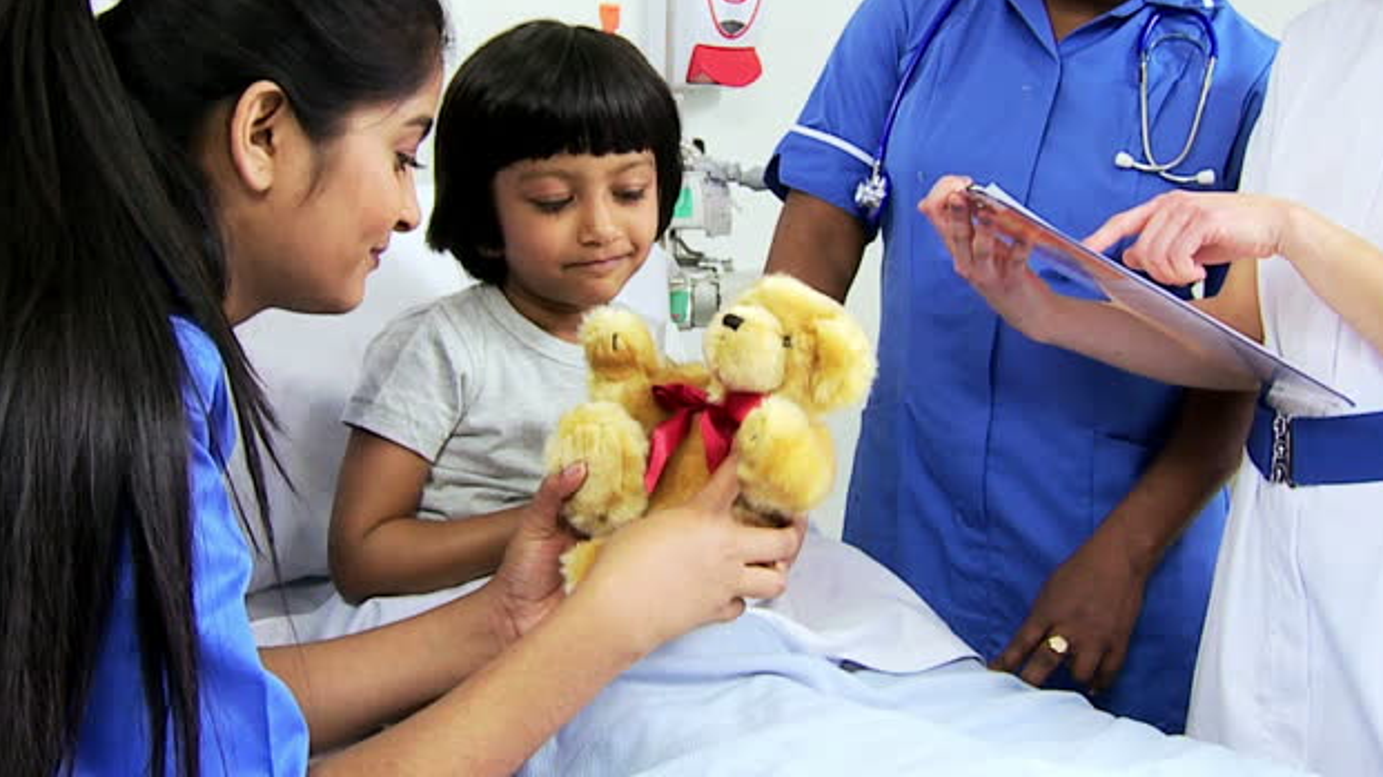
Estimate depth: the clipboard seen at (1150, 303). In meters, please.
1.376 meters
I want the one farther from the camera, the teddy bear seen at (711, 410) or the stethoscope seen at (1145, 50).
the stethoscope
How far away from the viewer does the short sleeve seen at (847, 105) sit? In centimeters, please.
179.9 centimeters
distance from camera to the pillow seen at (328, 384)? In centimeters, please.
176.6 centimeters
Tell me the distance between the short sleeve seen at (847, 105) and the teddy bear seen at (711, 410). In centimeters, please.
45.9 centimeters
